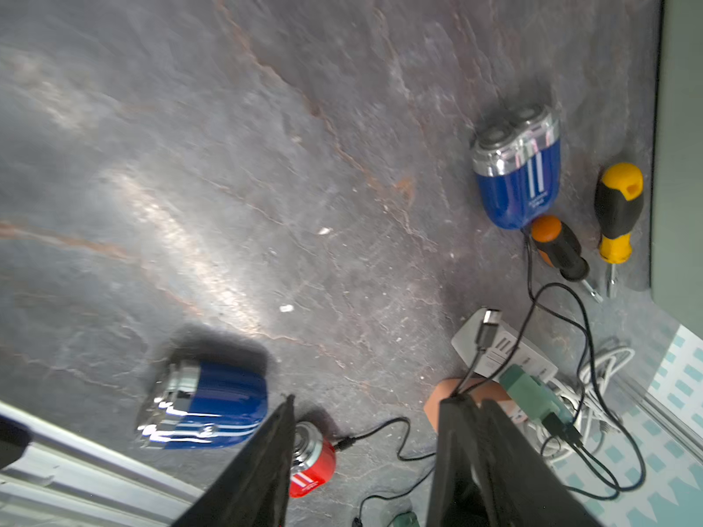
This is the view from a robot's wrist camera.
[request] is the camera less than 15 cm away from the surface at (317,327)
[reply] nope
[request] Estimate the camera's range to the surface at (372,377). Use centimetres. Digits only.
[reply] 27.7
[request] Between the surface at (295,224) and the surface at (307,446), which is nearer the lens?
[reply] surface at (295,224)
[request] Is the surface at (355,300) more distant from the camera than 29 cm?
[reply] nope
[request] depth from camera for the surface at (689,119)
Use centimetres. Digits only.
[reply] 17.7
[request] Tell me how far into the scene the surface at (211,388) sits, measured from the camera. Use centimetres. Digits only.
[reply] 19.7
